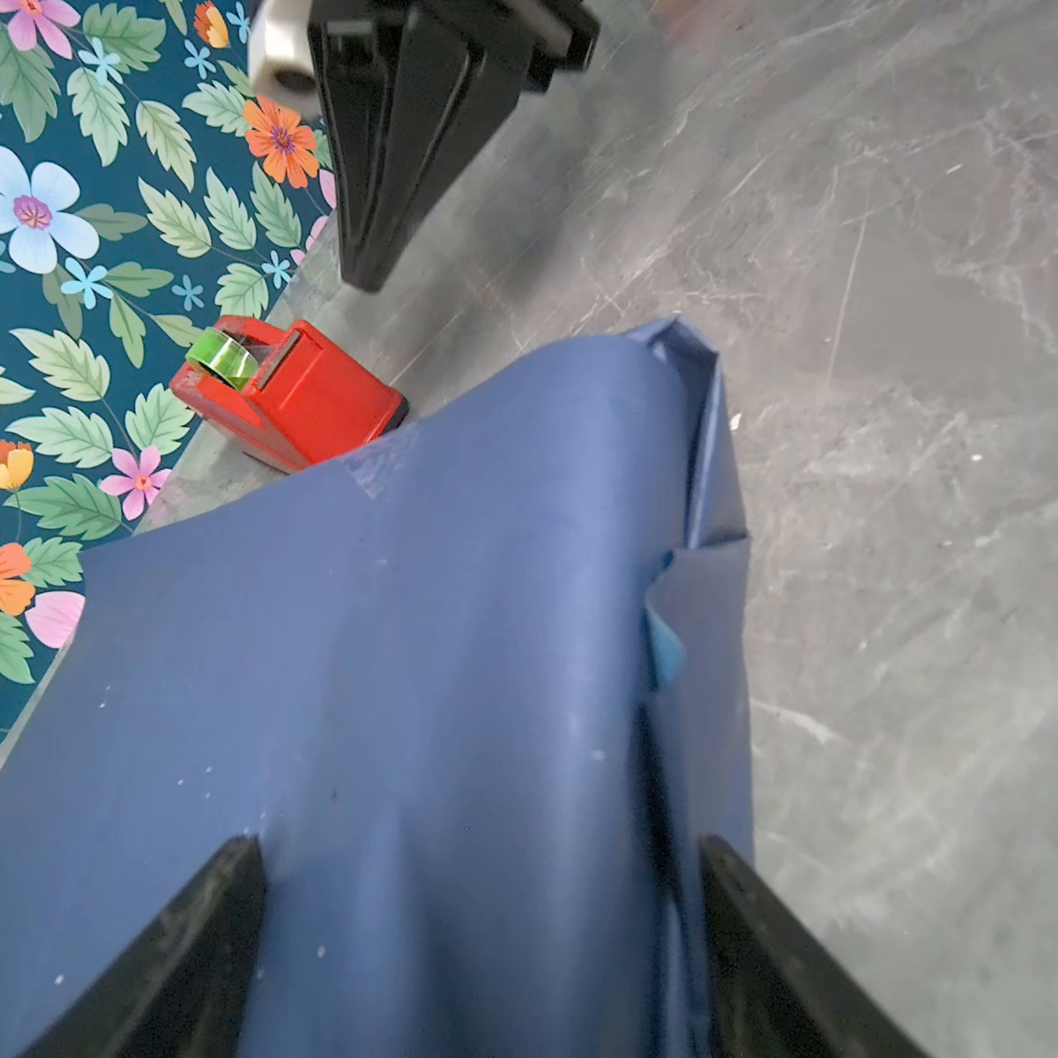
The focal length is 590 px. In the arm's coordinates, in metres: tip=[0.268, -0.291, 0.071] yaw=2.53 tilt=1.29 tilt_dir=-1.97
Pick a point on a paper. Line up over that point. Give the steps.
Paper: at (400, 642)
Where the gripper would land: (474, 876)
Gap right in the picture ≈ -0.002 m
Gap up in the picture ≈ 0.032 m
Picture right, in the arm's axes = (cos(yaw), sin(yaw)) = (cos(2.53), sin(2.53)) = (-0.819, 0.574)
Picture up, in the arm's axes = (-sin(yaw), cos(yaw)) = (-0.574, -0.819)
Move = gap right * picture right + gap up * picture up = -0.002 * (-0.819, 0.574) + 0.032 * (-0.574, -0.819) = (-0.017, -0.027) m
Target = tip + move = (0.268, -0.291) + (-0.017, -0.027) = (0.251, -0.318) m
Length of the move = sqrt((-0.017)^2 + (-0.027)^2) = 0.032 m
Lined up before the move (within 0.02 m)? 0.032 >= 0.02, so no
